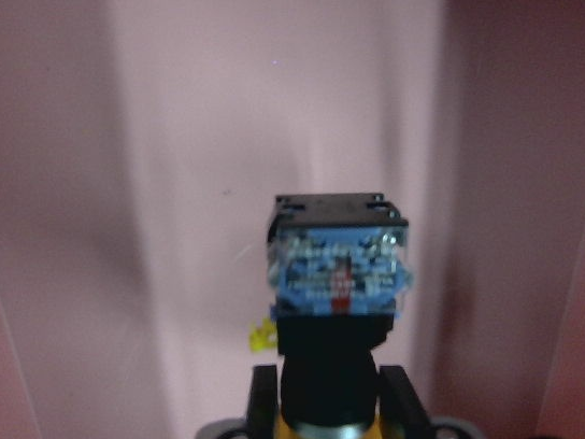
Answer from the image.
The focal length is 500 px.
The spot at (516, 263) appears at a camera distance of 19.3cm.
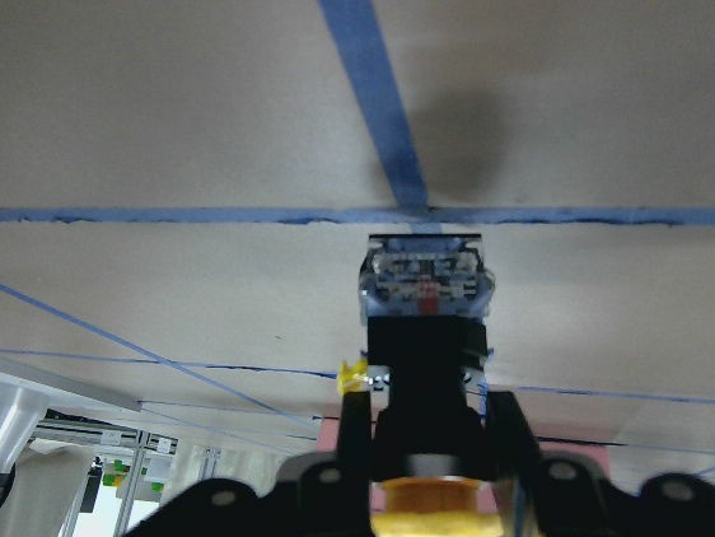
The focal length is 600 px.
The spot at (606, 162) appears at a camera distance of 14.1cm.
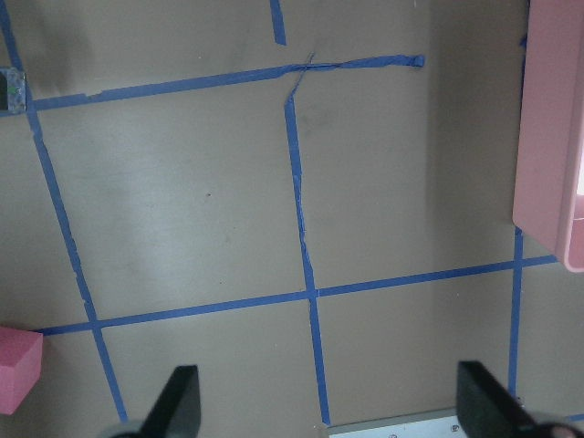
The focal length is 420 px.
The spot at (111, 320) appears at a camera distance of 47.0cm.
